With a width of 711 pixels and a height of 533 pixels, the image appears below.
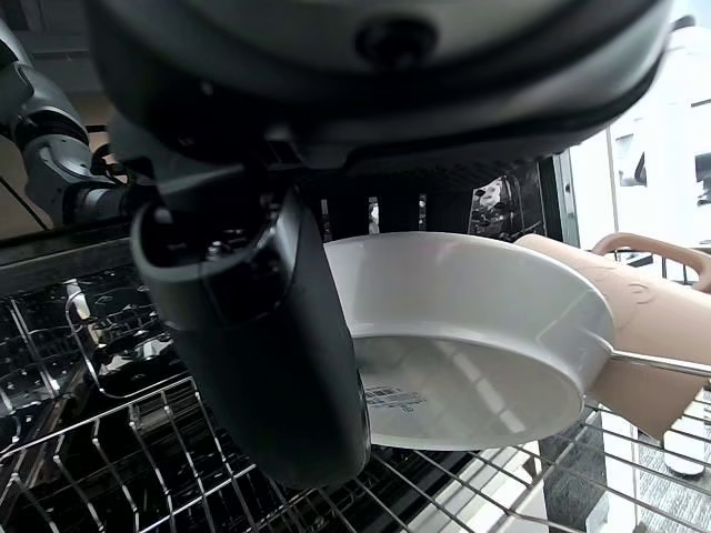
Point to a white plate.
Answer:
(467, 343)

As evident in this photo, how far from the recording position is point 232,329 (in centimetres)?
6.1

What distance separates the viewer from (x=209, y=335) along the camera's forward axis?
6.2 cm

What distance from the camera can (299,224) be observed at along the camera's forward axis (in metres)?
0.064

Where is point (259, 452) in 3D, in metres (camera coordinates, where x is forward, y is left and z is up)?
(0.085, 0.024, -0.044)

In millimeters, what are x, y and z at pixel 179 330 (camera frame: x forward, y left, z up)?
(62, 32, -10)

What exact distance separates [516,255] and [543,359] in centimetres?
3.4

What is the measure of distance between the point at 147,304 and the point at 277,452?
148mm

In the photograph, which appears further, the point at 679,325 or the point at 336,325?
the point at 679,325

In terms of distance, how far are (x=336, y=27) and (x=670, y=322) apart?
19.2cm

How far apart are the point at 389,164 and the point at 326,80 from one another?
0.071 ft

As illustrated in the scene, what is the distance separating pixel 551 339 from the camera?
105 millimetres

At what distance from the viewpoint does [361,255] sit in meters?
0.102

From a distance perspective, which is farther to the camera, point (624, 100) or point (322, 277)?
point (322, 277)

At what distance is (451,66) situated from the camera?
1.72 inches

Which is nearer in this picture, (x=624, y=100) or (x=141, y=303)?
(x=624, y=100)

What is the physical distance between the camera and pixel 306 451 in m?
0.088

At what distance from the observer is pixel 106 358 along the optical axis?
186mm

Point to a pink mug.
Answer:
(657, 332)
